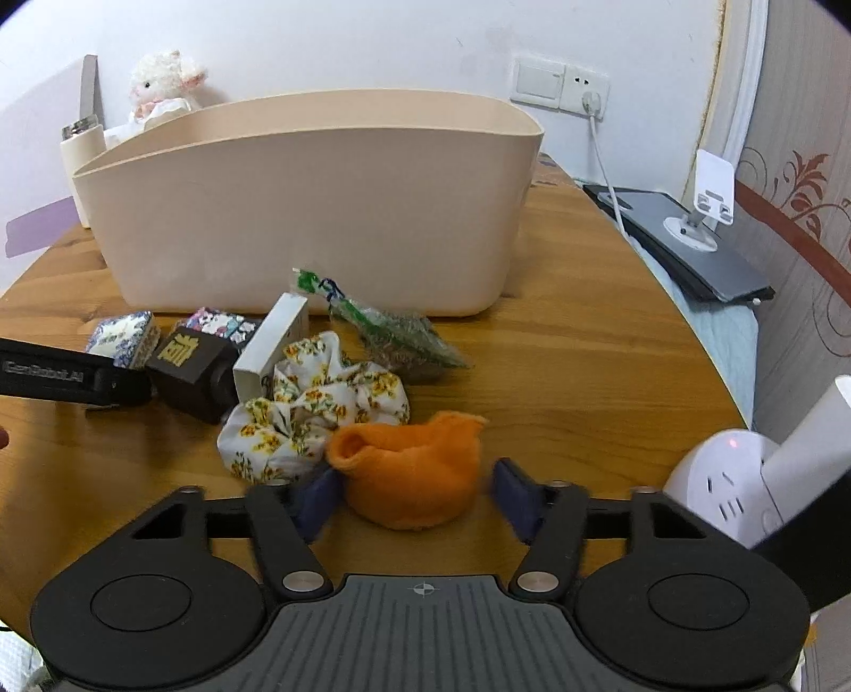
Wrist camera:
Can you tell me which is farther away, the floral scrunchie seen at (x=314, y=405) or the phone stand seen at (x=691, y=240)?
The phone stand
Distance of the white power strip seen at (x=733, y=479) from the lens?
Approximately 138 millimeters
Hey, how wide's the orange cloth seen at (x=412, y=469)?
Approximately 55 millimeters
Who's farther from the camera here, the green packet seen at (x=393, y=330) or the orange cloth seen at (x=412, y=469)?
The green packet
